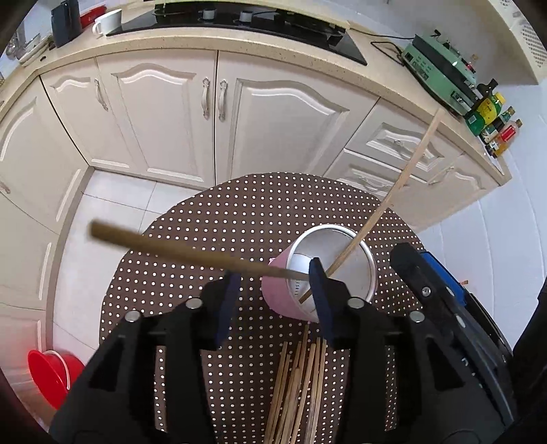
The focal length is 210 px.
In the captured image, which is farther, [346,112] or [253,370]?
[346,112]

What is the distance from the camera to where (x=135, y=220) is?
86.1 centimetres

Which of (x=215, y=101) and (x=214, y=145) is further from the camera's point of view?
(x=214, y=145)

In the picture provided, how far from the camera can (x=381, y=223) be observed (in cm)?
31.1

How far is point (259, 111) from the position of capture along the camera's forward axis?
0.52 metres

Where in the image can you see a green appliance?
[440, 67]

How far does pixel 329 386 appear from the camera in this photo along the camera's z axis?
0.633ft

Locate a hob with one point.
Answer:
(239, 20)

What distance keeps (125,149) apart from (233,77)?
23.79 inches

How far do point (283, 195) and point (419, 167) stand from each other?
0.60m

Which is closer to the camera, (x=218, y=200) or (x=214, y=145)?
(x=218, y=200)

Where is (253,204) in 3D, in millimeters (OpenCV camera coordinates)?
(-28, -9, 275)

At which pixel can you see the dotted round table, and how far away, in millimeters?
(239,219), 262 millimeters

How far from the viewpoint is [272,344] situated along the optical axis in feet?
0.68

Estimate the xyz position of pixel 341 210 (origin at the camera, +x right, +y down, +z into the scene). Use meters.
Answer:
(0.098, -0.001, 0.302)

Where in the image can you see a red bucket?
(52, 376)

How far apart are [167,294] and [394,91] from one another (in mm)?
581

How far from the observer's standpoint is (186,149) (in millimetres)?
696

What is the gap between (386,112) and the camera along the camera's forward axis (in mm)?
449

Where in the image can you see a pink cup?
[279,293]

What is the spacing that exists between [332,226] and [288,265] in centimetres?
4.8

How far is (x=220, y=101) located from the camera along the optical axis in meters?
0.49
